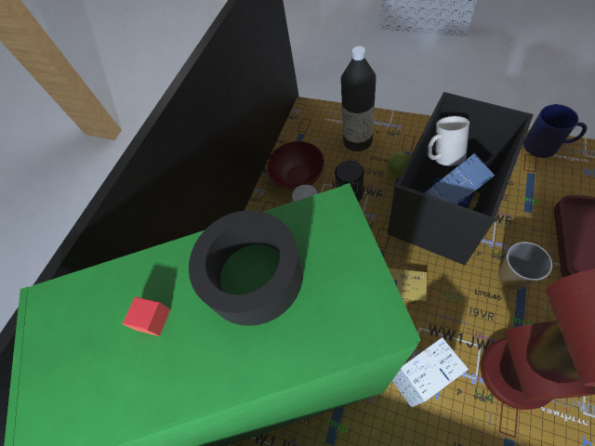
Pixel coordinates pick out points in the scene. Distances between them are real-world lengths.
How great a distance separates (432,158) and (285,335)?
66.6 centimetres

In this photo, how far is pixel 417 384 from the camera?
633 millimetres

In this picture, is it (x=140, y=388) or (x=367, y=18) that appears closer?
(x=140, y=388)

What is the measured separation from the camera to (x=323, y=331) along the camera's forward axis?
37.4 centimetres

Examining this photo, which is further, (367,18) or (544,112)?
(367,18)

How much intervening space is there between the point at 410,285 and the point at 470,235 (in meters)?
0.178

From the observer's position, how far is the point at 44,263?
186.0 centimetres

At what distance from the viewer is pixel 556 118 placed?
3.287 ft

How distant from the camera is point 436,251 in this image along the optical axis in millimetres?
922

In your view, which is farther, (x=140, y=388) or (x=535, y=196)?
(x=535, y=196)

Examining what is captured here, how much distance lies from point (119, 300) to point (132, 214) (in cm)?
25.6

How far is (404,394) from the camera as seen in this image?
29.90 inches

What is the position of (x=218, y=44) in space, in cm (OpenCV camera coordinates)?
(-16.2, -36.5, 76.4)

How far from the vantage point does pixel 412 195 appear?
0.783 metres

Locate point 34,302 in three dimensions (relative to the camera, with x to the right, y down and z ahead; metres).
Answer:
(-0.305, 0.092, 0.435)

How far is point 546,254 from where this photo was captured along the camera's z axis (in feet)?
2.619

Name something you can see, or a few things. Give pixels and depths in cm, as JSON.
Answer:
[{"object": "box", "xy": [461, 181], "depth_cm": 84.1}, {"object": "bottle", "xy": [358, 101], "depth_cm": 95.3}, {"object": "cube", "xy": [146, 316], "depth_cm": 37.6}, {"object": "mug", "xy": [450, 140], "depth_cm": 85.8}]

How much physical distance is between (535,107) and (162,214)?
6.543ft
